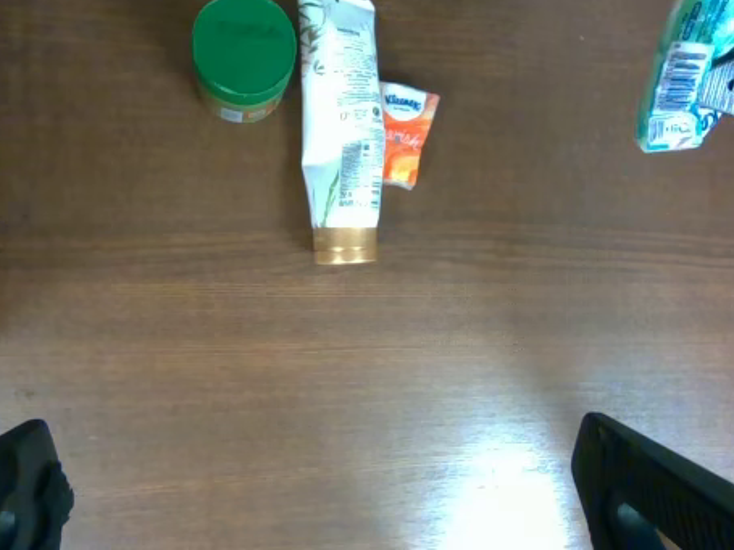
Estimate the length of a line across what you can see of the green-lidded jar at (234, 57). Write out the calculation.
Real size ≈ 6.2 cm
Edges: (194, 57), (294, 57)
Size in the image = 294 - 194 = 100 px
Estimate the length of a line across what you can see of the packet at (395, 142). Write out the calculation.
Real size ≈ 7.7 cm
Edges: (384, 183), (411, 88)
Size in the image = √((411 - 384)² + (183 - 88)²) = 99 px
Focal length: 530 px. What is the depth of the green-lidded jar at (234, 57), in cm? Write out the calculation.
Distance = focal length × real size / size in the image = 530 × 6.2 / 100 = 32.9 cm
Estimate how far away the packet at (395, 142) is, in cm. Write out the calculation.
Distance = focal length × real size / size in the image = 530 × 7.7 / 99 = 41.2 cm
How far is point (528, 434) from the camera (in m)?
0.461
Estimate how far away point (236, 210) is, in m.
0.414
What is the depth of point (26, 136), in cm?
38.7
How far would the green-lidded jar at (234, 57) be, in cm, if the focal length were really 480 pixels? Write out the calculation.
Distance = focal length × real size / size in the image = 480 × 6.2 / 100 = 29.8 cm
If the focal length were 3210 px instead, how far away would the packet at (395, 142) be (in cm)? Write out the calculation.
Distance = focal length × real size / size in the image = 3210 × 7.7 / 99 = 249.7 cm
